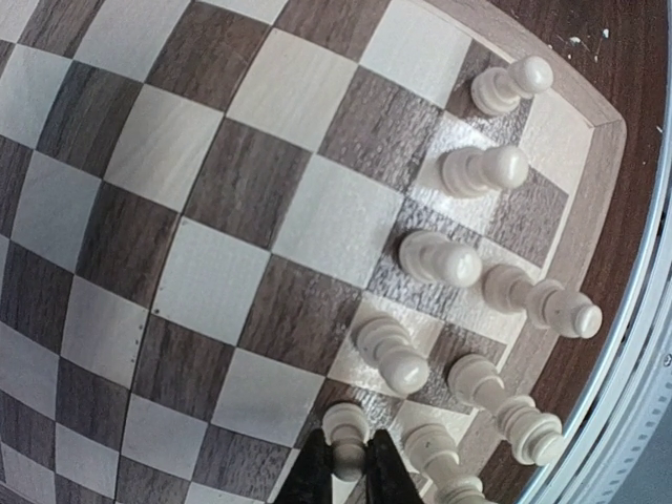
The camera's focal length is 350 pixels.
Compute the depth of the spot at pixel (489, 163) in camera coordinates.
3.2 in

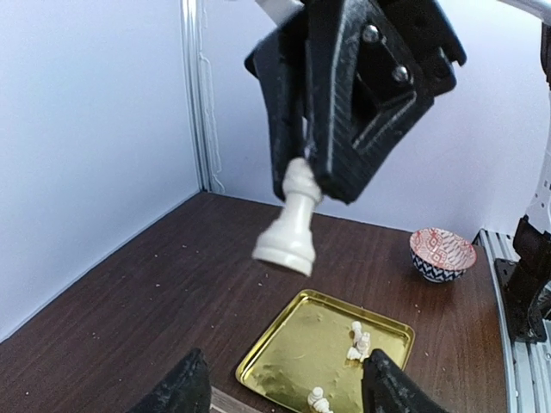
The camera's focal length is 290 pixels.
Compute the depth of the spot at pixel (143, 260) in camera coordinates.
19.8 in

